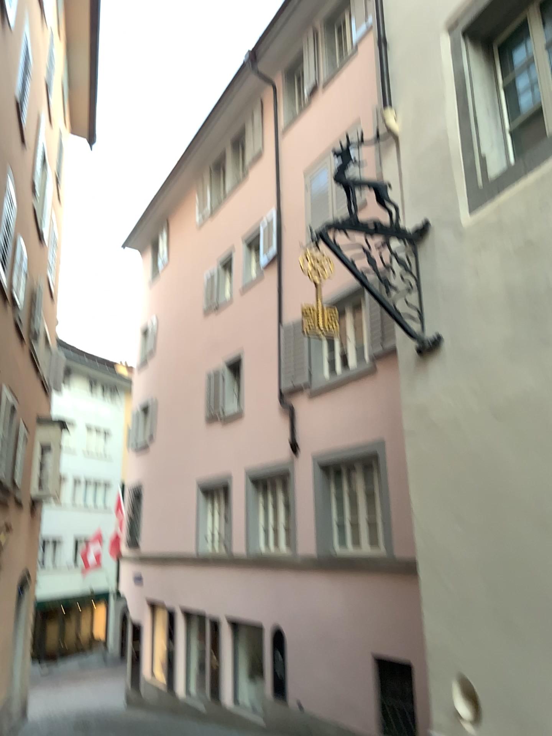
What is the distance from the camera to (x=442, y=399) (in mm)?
4242

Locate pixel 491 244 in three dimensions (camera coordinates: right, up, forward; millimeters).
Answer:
(1358, 769, 3885)

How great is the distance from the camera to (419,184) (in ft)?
15.3

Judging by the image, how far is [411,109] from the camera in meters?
4.80

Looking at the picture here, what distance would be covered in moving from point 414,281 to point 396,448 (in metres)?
1.29

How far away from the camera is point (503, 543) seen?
3.61m

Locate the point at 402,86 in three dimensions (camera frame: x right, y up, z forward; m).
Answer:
(1.00, 2.23, 4.89)

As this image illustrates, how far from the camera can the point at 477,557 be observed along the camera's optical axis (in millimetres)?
3818

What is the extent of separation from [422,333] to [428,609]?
6.35ft

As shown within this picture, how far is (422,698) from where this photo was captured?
4320 mm

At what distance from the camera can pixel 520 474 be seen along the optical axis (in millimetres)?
3523

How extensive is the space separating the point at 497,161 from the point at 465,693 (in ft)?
11.2

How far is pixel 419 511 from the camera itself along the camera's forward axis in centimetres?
442

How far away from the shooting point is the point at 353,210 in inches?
186

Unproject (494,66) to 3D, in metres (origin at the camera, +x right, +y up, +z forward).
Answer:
(1.51, 2.09, 4.28)
